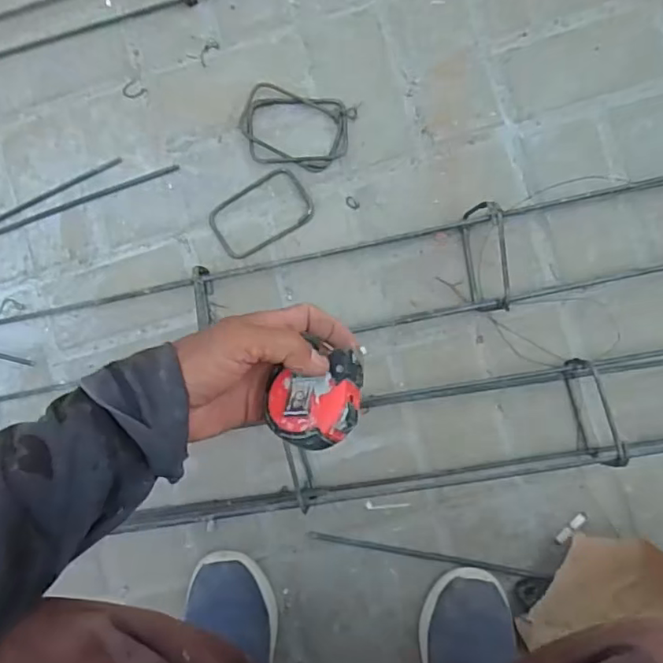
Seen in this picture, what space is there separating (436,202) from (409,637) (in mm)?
544

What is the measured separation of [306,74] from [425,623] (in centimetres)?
69.1

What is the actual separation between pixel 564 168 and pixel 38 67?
0.690 metres

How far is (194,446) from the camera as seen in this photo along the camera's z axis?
0.734m

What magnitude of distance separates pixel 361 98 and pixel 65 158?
391 mm

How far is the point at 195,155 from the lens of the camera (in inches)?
28.98

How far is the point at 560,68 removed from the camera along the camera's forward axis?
69.5 cm

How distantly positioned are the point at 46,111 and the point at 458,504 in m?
0.737

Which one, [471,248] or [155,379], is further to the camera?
[471,248]

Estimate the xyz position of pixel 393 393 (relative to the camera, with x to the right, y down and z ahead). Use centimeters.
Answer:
(7.6, 7.6, 70.5)

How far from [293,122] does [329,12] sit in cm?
14.4

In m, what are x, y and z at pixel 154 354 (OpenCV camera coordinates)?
(-0.114, 0.015, 0.372)

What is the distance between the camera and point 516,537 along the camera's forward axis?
70.6cm

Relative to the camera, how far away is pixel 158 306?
72.8 cm

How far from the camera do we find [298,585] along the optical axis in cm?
72.9

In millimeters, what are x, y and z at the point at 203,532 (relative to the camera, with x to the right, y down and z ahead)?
(-162, 255, 730)

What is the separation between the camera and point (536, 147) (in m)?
0.697

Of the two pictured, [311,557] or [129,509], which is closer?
[129,509]

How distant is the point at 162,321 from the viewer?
73.3cm

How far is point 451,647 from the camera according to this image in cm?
66.2

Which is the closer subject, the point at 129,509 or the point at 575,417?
the point at 129,509
